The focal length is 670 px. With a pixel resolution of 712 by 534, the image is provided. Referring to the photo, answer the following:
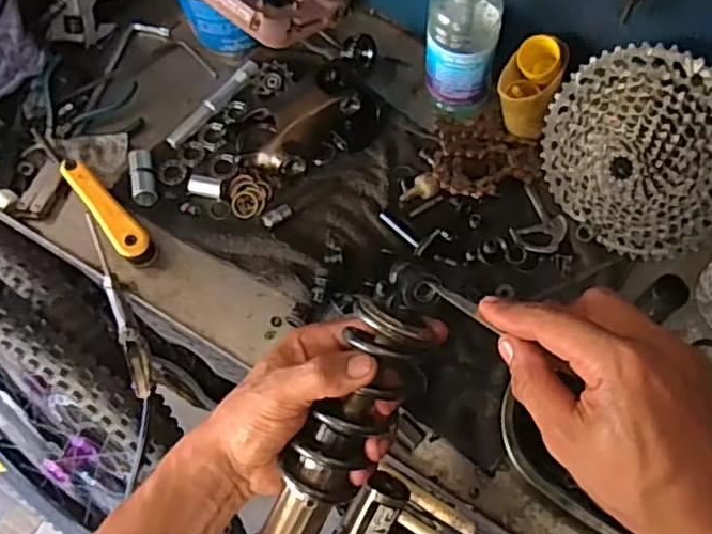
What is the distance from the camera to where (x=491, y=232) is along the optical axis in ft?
2.170

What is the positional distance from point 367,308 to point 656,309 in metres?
0.373

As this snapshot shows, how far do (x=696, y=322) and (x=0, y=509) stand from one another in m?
1.384

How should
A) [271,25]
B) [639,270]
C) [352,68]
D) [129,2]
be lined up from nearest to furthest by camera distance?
[271,25]
[639,270]
[352,68]
[129,2]

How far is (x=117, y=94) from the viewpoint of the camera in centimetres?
76.9

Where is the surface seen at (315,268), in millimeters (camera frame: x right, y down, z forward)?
(-35, 1, 652)

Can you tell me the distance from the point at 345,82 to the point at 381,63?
7.3 cm

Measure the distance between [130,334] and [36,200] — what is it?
0.170 m

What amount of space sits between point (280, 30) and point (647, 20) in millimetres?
343

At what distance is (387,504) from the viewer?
0.427 metres

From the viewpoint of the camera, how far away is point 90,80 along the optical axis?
30.19 inches

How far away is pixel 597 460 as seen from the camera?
0.294 meters

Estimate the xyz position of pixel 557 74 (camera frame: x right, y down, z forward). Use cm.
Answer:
(19.9, -18.9, 63.8)

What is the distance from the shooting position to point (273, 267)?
2.190ft

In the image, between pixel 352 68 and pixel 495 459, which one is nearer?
pixel 495 459

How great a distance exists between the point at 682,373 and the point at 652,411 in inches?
1.14

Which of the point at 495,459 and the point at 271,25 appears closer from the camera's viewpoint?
the point at 271,25

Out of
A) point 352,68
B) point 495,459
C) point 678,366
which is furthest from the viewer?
point 352,68

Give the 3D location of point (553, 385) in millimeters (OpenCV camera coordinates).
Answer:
(98, 58, 320)

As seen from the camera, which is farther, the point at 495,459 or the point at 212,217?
the point at 212,217

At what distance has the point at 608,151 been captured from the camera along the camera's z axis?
1.920 feet

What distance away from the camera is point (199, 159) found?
28.63 inches

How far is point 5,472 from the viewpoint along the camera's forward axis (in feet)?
4.483
